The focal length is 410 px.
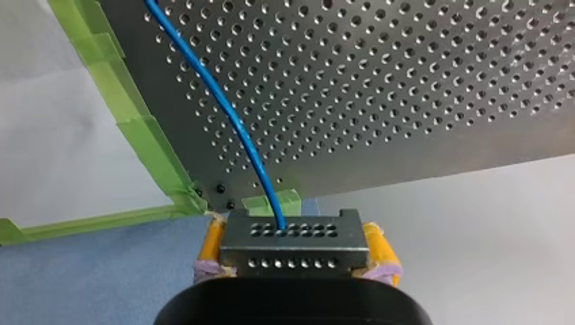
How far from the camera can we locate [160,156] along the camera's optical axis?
45.9 centimetres

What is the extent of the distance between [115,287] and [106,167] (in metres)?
0.280

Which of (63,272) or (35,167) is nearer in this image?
(35,167)

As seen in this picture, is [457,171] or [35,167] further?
[35,167]

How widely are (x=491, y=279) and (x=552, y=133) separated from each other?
467mm

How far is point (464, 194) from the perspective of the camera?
814 mm

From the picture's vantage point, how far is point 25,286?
66.2cm

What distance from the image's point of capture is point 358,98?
396 millimetres

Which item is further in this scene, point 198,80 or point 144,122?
point 144,122

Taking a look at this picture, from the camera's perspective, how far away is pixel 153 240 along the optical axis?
65.3 centimetres

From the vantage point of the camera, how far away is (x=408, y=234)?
813mm

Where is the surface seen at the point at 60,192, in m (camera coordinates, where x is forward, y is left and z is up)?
(0.516, 0.288, -0.024)

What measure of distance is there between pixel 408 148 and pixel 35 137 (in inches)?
16.19

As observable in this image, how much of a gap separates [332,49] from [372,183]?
173mm

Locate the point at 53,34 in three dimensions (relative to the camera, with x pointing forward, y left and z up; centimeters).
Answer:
(37.0, 21.3, 12.6)

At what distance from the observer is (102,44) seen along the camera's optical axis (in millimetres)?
371

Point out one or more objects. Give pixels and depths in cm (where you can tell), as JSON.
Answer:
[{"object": "blue sheet", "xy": [102, 270], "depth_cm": 65.9}, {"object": "black connector", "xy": [294, 251]}]

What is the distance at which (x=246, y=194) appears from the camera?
0.494m
